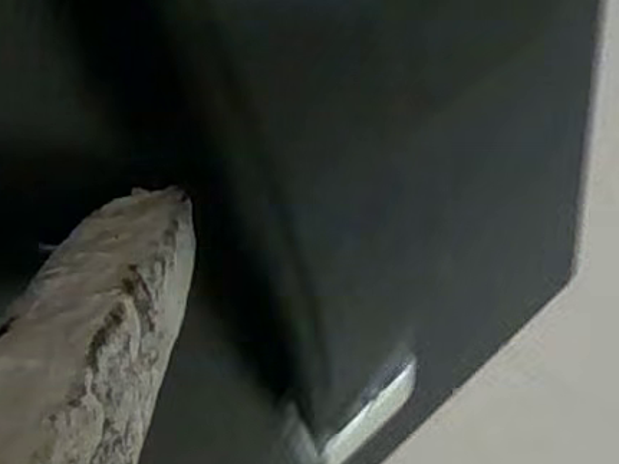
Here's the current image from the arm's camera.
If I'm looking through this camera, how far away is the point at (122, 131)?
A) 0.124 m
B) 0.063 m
A) 0.124 m

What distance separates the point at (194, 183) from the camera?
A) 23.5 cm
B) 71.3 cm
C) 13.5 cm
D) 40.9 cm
C) 13.5 cm

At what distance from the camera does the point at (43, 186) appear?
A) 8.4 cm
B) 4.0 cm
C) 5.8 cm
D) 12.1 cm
D) 12.1 cm

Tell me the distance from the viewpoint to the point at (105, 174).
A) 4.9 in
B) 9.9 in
A) 4.9 in

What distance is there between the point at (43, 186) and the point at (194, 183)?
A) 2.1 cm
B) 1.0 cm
A) 2.1 cm

